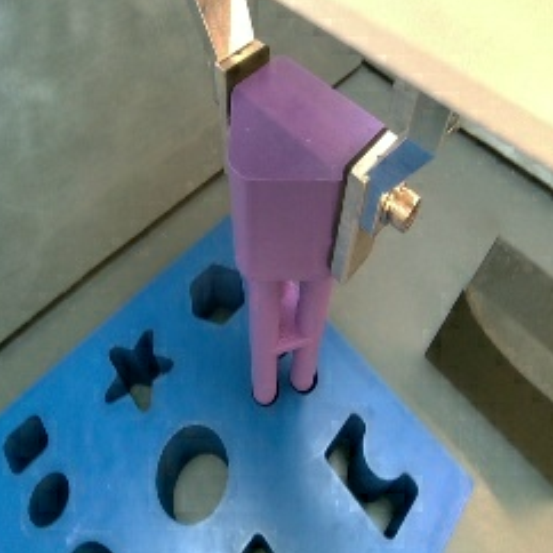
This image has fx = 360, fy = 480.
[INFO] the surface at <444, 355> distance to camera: 0.291 meters
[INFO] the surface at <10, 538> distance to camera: 0.194 meters
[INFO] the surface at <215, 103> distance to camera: 0.396 meters
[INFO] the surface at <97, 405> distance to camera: 0.229 meters
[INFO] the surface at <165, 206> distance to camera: 0.371 meters
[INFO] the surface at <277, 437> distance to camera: 0.225 meters
